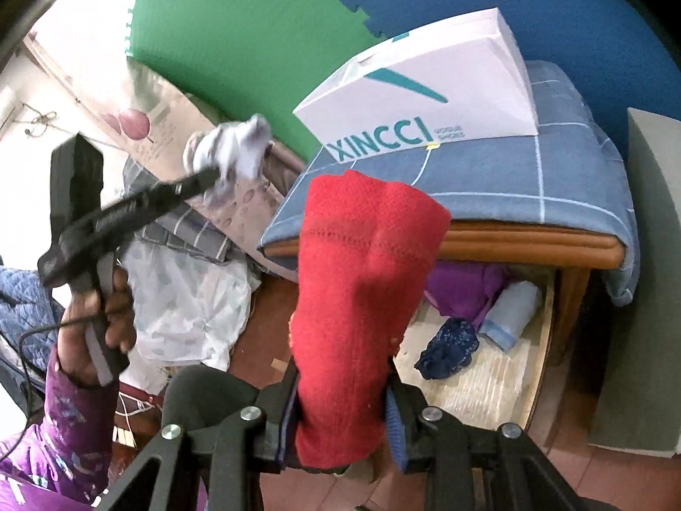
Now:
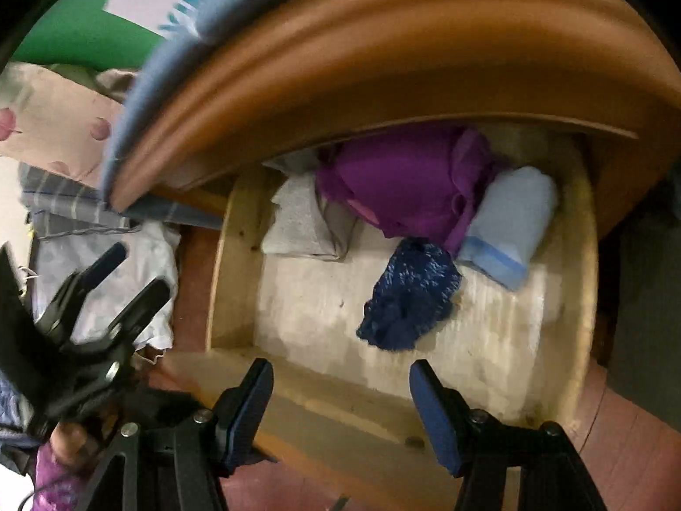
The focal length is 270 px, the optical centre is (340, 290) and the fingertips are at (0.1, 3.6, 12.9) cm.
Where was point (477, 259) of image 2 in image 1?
[489, 332]
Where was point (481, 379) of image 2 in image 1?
[483, 406]
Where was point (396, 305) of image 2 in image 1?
[440, 352]
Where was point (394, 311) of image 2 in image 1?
[438, 355]
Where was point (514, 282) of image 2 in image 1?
[506, 345]
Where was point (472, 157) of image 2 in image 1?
[497, 274]
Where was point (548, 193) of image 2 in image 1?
[535, 297]
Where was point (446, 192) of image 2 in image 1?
[478, 292]
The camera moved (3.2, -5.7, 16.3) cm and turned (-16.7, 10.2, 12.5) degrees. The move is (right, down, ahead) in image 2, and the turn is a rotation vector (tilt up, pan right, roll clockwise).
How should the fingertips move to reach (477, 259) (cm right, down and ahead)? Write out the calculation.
In image 1: (489, 332)
Lens distortion: too large to triangulate
Estimated depth ≈ 18.3 cm
Right of the camera ≈ 10.3 cm
Down from the camera ≈ -2.4 cm
From the fingertips = (right, down, depth) - fingertips = (10.3, -2.4, 18.3) - (0.1, 3.6, 12.9) = (10.2, -6.0, 5.4) cm
Between the fingers? no
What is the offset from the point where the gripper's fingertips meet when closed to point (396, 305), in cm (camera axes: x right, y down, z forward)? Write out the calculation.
In image 1: (440, 352)
Lens distortion: too large to triangulate
Estimated depth ≈ 21.2 cm
Right of the camera = (x - centre x) * depth / focal length = (396 - 340) * 21.2 / 270 = 4.4 cm
Down from the camera = (y - centre y) * depth / focal length = (305 - 290) * 21.2 / 270 = 1.2 cm
From the fingertips = (right, down, depth) - fingertips = (4.4, 1.2, 21.2) - (0.1, 3.6, 12.9) = (4.3, -2.4, 8.3) cm
Between the fingers? no
